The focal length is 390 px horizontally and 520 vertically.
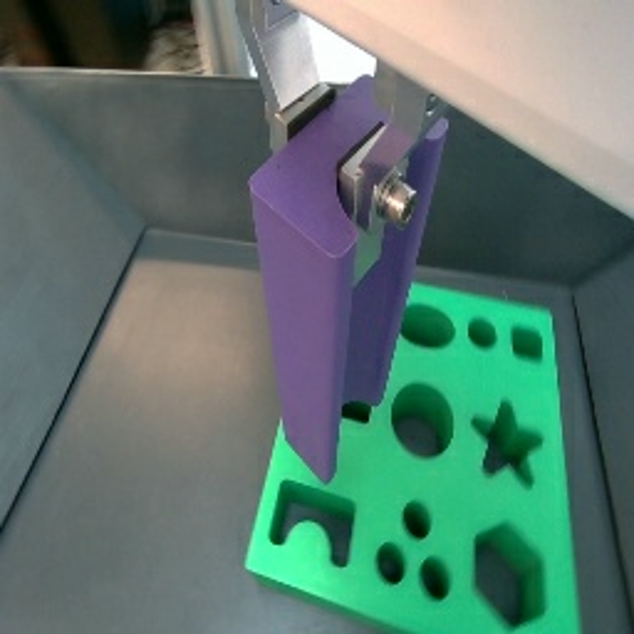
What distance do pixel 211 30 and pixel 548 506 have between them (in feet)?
1.553

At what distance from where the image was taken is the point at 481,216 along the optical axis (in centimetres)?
41.6

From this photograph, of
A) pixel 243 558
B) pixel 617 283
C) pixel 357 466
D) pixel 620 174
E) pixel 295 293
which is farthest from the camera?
pixel 617 283

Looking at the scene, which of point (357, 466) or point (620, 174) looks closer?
point (620, 174)

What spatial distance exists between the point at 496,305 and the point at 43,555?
17.82 inches

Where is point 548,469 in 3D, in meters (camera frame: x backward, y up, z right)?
(-0.299, -0.090, 0.187)

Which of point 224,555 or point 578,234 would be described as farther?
point 578,234

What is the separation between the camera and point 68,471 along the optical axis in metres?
0.377

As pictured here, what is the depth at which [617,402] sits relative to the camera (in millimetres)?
342

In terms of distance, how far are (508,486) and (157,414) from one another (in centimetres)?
32.8

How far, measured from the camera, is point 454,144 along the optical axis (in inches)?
15.21

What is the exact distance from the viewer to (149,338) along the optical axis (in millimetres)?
442

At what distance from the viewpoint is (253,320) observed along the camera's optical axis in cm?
44.3

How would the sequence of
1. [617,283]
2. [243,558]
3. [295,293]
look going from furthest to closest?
[617,283]
[243,558]
[295,293]

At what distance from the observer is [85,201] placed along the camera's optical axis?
472 millimetres

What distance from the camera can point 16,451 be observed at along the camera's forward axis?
1.216 feet

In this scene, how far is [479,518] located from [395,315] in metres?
0.178

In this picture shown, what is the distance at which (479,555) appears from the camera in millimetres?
316

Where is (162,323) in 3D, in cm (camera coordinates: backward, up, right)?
(-45.0, -0.6, -17.2)

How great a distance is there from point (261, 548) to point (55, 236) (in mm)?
357

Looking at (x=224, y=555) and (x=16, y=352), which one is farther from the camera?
(x=16, y=352)

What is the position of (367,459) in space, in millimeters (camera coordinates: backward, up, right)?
(-313, -87, 47)

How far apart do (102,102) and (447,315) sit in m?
0.416
